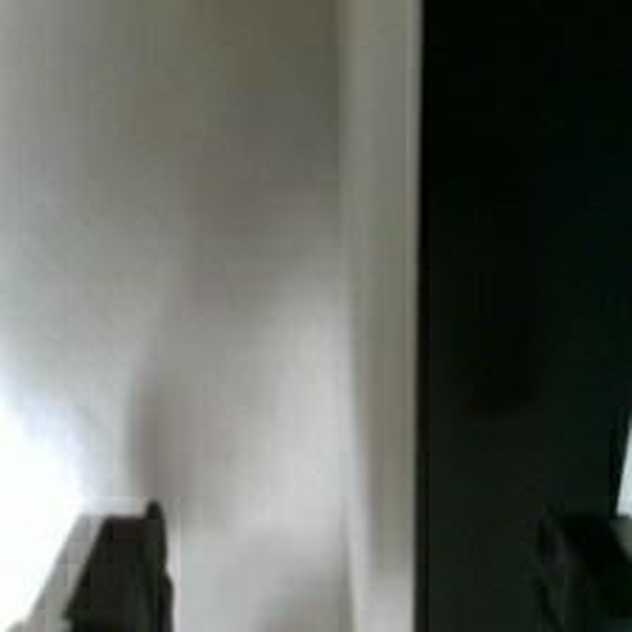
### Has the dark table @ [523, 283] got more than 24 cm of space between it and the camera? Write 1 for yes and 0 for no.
0

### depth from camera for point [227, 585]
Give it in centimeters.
Looks like 11.0 cm.

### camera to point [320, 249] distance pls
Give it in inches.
3.8 in from the camera.

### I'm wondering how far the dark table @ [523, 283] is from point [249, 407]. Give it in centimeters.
Around 6.7 cm.

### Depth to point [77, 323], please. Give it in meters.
Roughly 0.095 m.

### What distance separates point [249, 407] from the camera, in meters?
Roughly 0.102 m.

